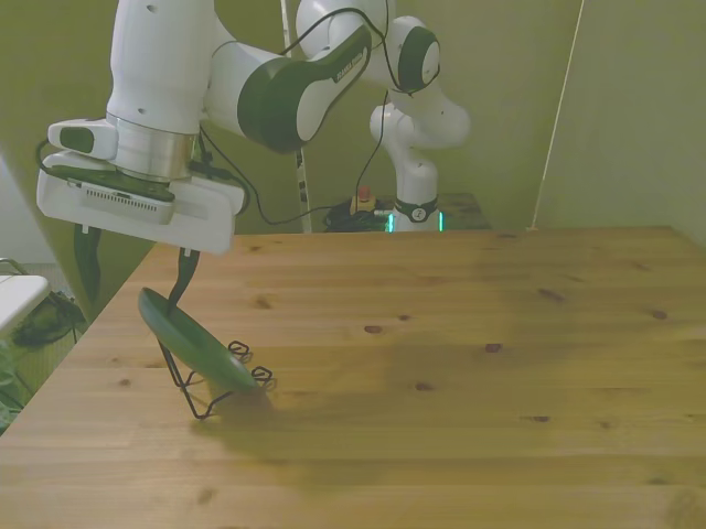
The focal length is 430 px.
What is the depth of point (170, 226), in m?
0.468
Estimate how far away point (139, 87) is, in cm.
39.1
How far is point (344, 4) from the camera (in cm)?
56.5
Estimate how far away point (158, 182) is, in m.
0.442
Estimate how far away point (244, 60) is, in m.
0.438
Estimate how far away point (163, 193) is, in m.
0.456
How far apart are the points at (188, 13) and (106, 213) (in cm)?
21.7
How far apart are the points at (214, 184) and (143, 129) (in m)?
0.087
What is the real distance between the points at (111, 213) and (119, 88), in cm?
12.9
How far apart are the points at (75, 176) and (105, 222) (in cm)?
5.2
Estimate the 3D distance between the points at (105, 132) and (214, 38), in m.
0.146
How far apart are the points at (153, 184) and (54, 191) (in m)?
0.103
